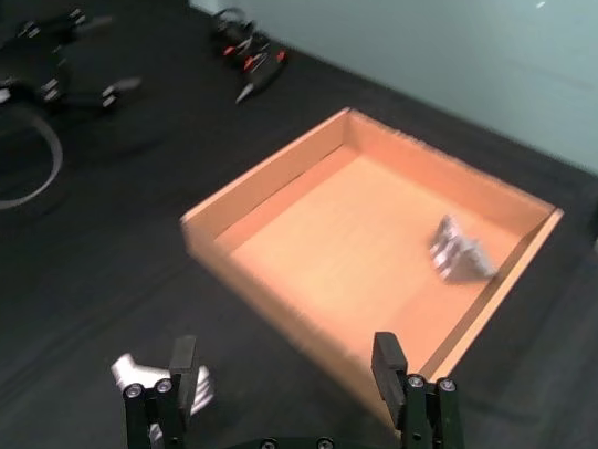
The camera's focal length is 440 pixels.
the box at (321, 235) width (centimetres) = 20.3
measured depth of the box at (321, 235) (centimetres) = 36.0
